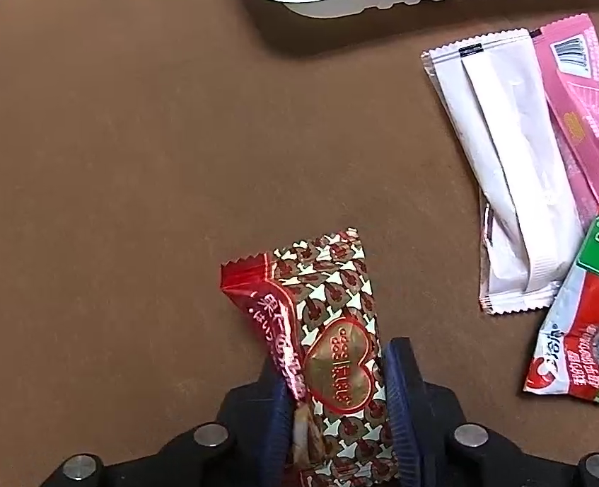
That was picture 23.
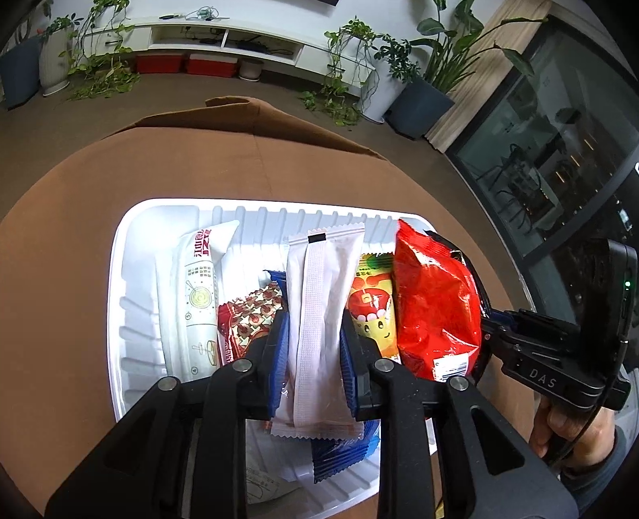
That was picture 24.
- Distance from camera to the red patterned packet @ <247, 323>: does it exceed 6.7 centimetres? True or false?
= true
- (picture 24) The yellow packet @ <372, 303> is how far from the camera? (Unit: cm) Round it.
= 14
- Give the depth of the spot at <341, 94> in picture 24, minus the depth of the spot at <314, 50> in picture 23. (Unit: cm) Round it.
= 124
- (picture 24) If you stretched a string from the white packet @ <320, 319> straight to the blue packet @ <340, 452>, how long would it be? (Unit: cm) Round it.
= 7
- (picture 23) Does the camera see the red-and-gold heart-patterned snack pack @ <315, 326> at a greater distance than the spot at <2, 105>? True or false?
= false
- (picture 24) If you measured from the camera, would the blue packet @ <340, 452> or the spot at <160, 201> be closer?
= blue packet @ <340, 452>
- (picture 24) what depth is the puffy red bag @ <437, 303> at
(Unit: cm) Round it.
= 13
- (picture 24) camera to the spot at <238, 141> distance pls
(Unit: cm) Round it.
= 23
